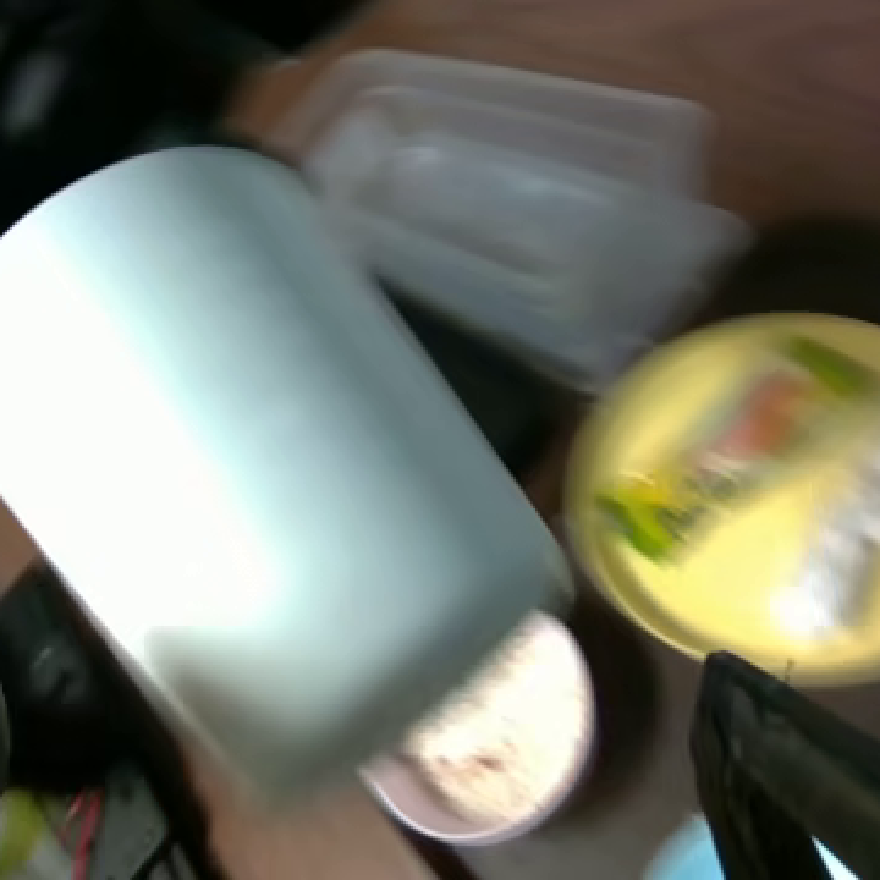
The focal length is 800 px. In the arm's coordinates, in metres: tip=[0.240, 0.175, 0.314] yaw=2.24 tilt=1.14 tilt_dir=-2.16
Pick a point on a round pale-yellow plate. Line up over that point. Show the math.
Round pale-yellow plate: at (695, 597)
Where the gripper would land: below the image
Error right in the image ≈ 0.004 m
Error up in the image ≈ 0.134 m
Image right, in the arm's axes = (cos(yaw), sin(yaw)) = (cos(2.24), sin(2.24)) = (-0.620, 0.784)
Image up, in the arm's axes = (-sin(yaw), cos(yaw)) = (-0.784, -0.620)
Move = error right × image right + error up × image up = 0.004 × (-0.620, 0.784) + 0.134 × (-0.784, -0.620) = (-0.108, -0.080) m
Target = tip + move = (0.240, 0.175) + (-0.108, -0.080) = (0.132, 0.095) m
Distance to move = √((-0.108)² + (-0.080)²) = 0.134 m
Lined up already (within 0.02 m)? 0.134 ≥ 0.02, so no
